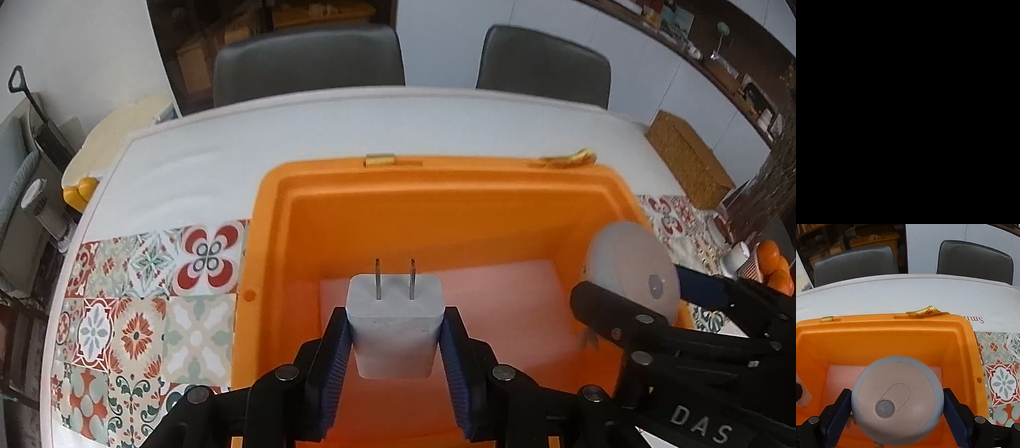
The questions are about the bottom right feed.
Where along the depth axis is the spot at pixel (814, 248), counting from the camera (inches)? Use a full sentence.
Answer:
The camera is separated from the spot at pixel (814, 248) by 36.0 inches.
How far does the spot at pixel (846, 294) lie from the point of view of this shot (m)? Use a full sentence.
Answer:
The estimated depth of the spot at pixel (846, 294) from the camera is 0.491 metres.
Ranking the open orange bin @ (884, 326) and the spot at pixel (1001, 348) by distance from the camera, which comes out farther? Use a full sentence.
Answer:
Checking the open orange bin @ (884, 326) against the spot at pixel (1001, 348), the farther from the camera turns out to be the spot at pixel (1001, 348).
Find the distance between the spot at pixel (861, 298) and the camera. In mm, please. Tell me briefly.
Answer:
The depth of the spot at pixel (861, 298) is 467 millimetres.
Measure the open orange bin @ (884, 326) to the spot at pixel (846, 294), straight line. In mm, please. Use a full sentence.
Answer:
The real-world distance between the open orange bin @ (884, 326) and the spot at pixel (846, 294) is approximately 373 millimetres.
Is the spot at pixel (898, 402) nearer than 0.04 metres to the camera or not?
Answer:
No.
